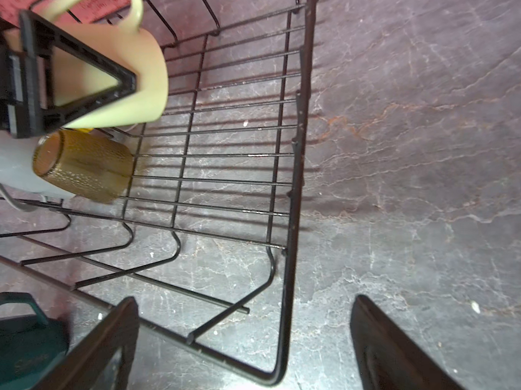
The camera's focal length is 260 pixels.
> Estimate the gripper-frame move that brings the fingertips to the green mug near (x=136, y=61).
Left 88 millimetres, up 65 millimetres, forward 164 millimetres.
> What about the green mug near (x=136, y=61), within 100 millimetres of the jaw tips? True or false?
False.
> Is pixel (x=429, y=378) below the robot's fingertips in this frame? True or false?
True.
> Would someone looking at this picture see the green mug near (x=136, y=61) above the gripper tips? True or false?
True.
